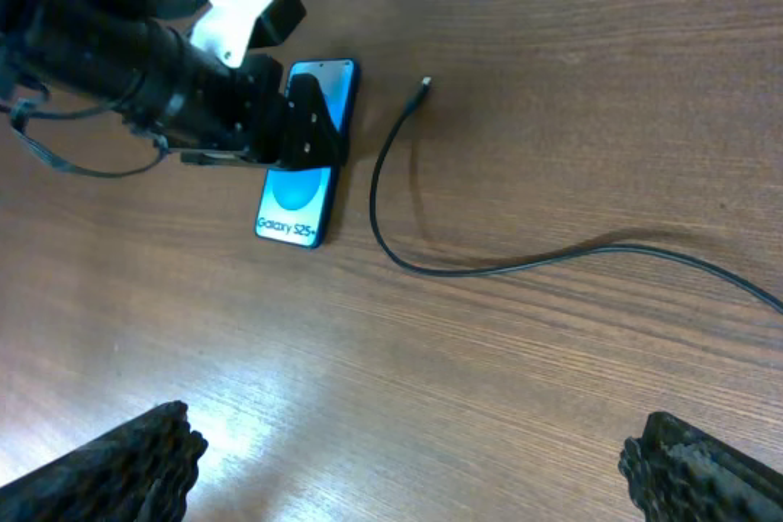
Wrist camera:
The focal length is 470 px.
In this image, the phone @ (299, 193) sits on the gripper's left.
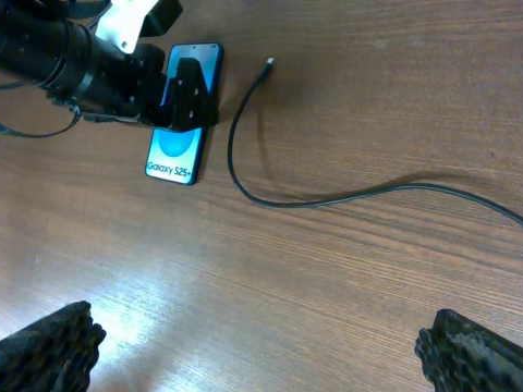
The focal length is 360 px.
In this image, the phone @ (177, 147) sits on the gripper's left.
